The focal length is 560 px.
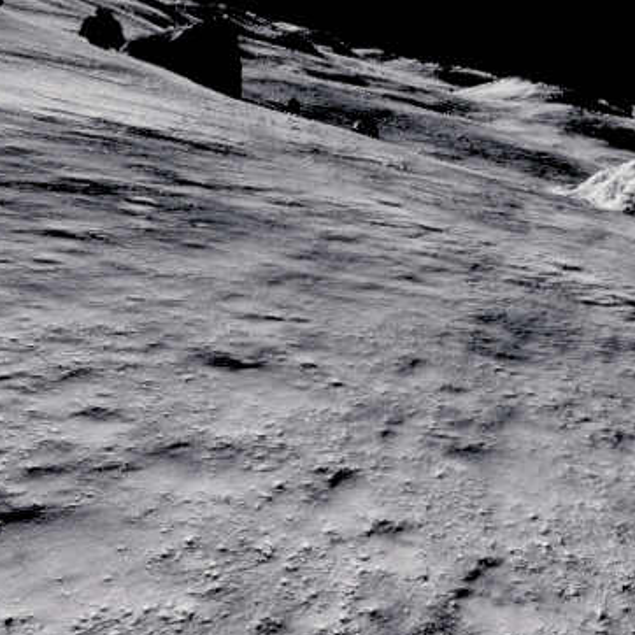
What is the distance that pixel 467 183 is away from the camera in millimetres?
32181

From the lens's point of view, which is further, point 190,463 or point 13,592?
point 190,463

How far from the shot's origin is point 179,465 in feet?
23.8

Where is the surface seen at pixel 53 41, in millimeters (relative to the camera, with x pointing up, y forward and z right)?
(20463, 46580, -19052)

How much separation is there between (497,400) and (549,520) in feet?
10.3

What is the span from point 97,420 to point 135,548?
231 centimetres

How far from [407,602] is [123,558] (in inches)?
114

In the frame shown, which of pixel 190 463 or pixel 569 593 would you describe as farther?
pixel 190 463

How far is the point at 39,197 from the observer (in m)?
15.4

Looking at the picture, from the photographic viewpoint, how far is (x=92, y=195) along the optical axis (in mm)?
16400

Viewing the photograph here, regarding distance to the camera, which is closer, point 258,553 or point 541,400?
point 258,553

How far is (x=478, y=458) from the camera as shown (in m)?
8.32

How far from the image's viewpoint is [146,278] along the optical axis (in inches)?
483

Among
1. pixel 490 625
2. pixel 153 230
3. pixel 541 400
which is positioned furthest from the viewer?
pixel 153 230

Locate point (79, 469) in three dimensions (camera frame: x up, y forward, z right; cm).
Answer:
(-176, 697, -266)

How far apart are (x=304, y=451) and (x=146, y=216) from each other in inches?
393

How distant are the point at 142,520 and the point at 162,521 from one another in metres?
0.20

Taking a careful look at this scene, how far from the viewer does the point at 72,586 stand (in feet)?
18.1

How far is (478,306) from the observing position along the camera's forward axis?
48.0ft

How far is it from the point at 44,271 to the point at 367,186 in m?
16.5

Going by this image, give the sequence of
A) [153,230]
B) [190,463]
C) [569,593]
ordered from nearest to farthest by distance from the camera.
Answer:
[569,593], [190,463], [153,230]

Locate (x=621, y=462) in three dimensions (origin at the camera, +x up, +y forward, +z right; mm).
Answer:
(-2498, 8850, 5237)

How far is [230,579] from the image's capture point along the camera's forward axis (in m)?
5.78
